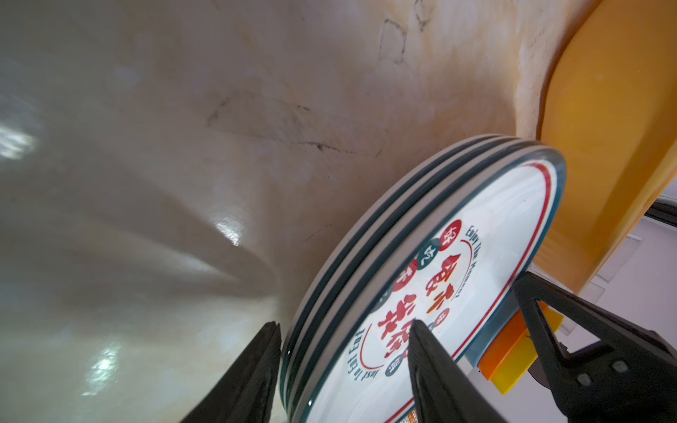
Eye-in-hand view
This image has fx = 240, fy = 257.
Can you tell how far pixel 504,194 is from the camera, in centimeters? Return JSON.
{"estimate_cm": 11.2}
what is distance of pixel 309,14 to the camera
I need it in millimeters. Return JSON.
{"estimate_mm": 68}
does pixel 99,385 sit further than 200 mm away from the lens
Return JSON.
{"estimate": false}
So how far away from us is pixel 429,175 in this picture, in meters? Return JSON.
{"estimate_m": 0.081}
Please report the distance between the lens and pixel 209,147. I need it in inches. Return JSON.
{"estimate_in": 2.7}
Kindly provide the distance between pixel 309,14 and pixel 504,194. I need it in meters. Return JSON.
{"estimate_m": 0.108}
